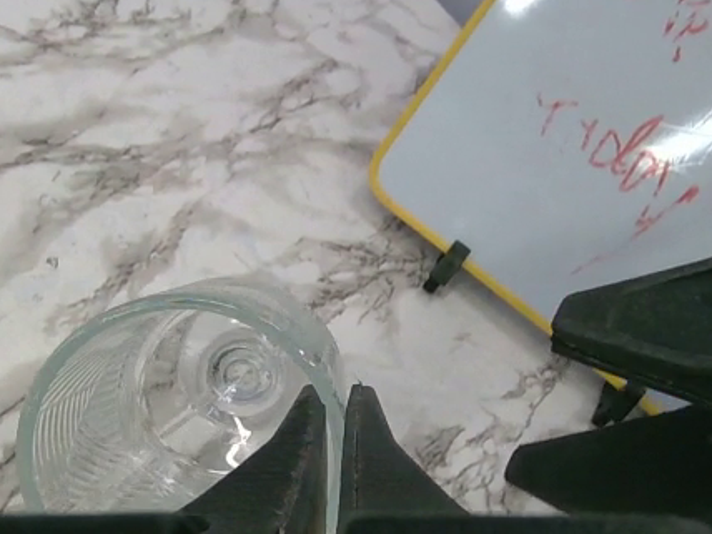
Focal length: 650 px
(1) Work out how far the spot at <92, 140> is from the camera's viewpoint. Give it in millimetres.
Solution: 439 mm or so.
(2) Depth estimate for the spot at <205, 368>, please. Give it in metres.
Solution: I'd estimate 0.20 m.
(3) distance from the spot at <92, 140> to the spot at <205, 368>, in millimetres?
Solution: It's about 291 mm.
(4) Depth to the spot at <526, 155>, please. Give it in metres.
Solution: Somewhere near 0.44 m.
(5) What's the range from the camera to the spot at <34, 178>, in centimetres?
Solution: It's about 41 cm away.
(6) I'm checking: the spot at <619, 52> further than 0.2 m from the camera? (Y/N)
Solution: Y.
